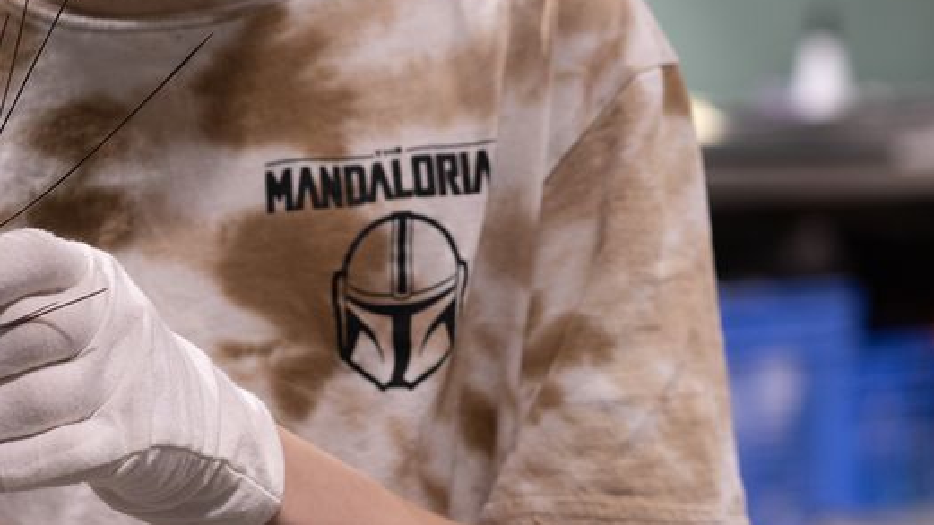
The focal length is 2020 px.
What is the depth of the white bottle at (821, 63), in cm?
342.4
